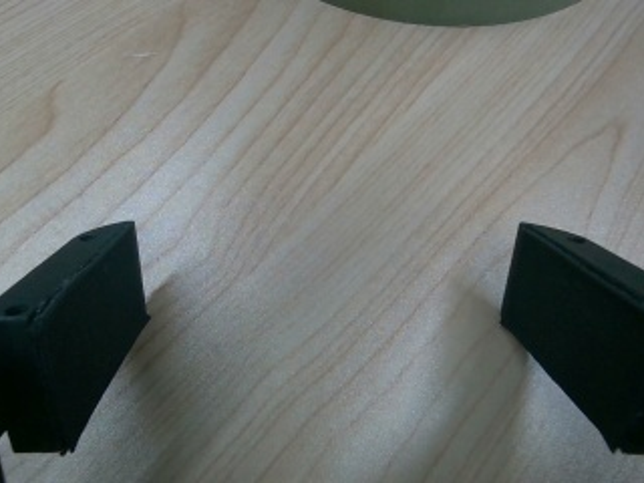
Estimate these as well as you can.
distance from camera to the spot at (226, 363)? I'd say 0.094 m.
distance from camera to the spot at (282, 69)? I'd say 0.132 m.
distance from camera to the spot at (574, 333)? I'd say 0.077 m.
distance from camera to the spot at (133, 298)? I'd say 0.082 m.
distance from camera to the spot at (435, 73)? I'd say 0.136 m.
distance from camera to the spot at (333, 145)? I'd say 0.121 m.
